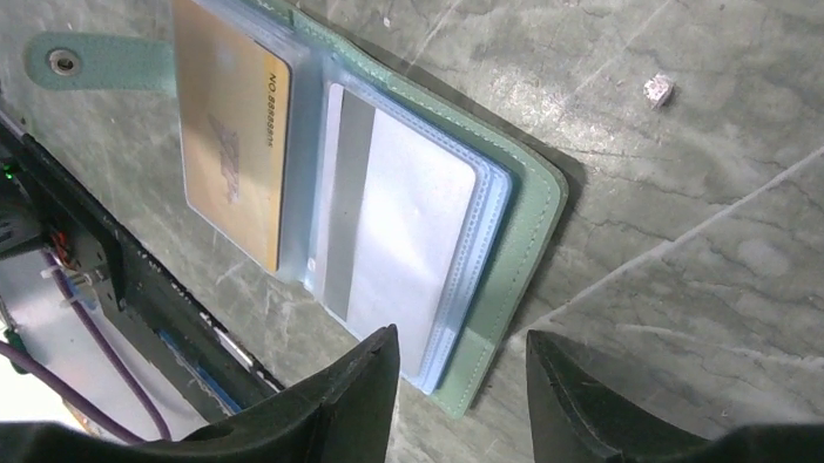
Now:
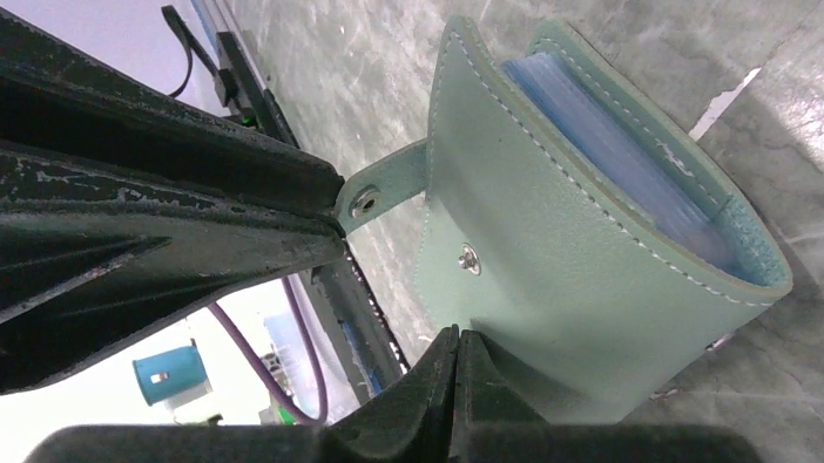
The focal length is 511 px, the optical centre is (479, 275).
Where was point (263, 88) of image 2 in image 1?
[21, 135]
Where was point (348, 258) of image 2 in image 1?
[141, 256]
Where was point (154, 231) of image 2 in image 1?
out of view
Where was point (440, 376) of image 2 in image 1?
on the gripper
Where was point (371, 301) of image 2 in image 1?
[174, 285]
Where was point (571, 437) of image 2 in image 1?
on the gripper
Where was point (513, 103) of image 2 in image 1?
out of view
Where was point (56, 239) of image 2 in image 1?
out of view
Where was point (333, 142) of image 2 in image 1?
[97, 143]
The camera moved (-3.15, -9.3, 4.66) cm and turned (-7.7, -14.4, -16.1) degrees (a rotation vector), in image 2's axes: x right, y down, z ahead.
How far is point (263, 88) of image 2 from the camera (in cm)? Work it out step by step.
Same point in image 1: (21, 135)
Lens distortion: small
With the camera's turn undone = (21, 135) rotated by (7.7, 14.4, 16.1) degrees = (250, -7)
Shift in y = -7 − 88 = -95 px
Pixels from centre = -7 − 275 = -282 px
Depth = (focal length × move down − pixels from centre × move ahead) / shift = (511 × (-9.3) − (-282) × 4.66) / (-95) = (-4752.3 − (-1314.12)) / (-95) = -3438.18 / (-95) = 36.2 cm
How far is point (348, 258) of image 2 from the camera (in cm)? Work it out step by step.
Same point in image 1: (141, 256)
Lens distortion: small
With the camera's turn undone = (141, 256) rotated by (7.7, 14.4, 16.1) degrees = (320, 125)
Shift in y = 125 − 258 = -133 px
Pixels from centre = 125 − 275 = -150 px
Depth = (focal length × move down − pixels from centre × move ahead) / shift = (511 × (-9.3) − (-150) × 4.66) / (-133) = (-4752.3 − (-699)) / (-133) = -4053.3 / (-133) = 30.5 cm
